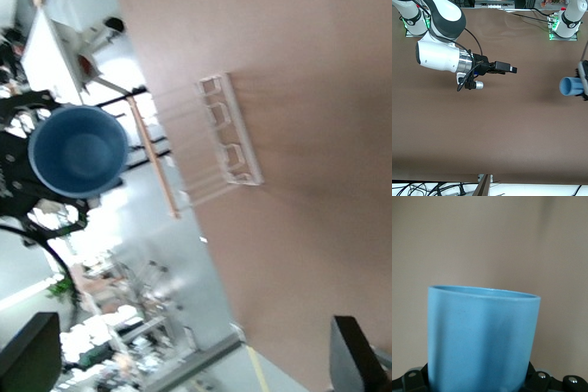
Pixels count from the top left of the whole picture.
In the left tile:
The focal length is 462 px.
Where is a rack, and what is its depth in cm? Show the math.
Location: (220, 146)
Endpoints: (192, 103), (223, 194)
Size in pixels = √((223 - 192)² + (194 - 103)²) = 96 px
Actual size ≈ 22.9 cm
Depth = focal length × actual size / size in pixels = 462 × 22.9 / 96 = 110.2 cm
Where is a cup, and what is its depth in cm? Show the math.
Location: (81, 151)
Endpoints: (28, 152), (128, 152)
Size in pixels = 128 - 28 = 100 px
Actual size ≈ 7.3 cm
Depth = focal length × actual size / size in pixels = 462 × 7.3 / 100 = 33.7 cm
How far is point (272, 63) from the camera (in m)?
0.744
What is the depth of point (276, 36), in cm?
70.9
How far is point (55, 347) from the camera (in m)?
0.146
